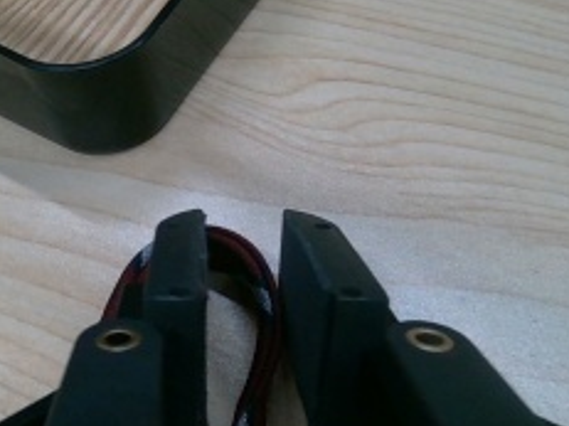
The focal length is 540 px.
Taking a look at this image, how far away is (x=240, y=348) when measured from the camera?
99 mm

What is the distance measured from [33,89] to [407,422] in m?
0.094

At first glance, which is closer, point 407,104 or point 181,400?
point 181,400

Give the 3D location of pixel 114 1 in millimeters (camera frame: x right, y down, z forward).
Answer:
(-45, -56, 139)

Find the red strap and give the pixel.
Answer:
(259,313)

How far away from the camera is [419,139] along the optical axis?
13.6 centimetres

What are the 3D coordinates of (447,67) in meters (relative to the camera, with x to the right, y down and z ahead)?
(0.041, -0.037, 0.147)

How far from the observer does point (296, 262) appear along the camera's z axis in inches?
3.42

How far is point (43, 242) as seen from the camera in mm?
115

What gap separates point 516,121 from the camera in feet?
0.460

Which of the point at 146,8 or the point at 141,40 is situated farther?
the point at 146,8

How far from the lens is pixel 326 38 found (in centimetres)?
15.0

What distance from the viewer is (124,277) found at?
0.324 feet

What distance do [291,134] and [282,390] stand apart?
0.064 meters

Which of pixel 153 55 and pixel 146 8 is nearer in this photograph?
pixel 153 55

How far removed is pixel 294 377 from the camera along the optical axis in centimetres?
8.7

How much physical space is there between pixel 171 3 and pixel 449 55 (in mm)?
77

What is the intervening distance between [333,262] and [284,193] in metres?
0.048
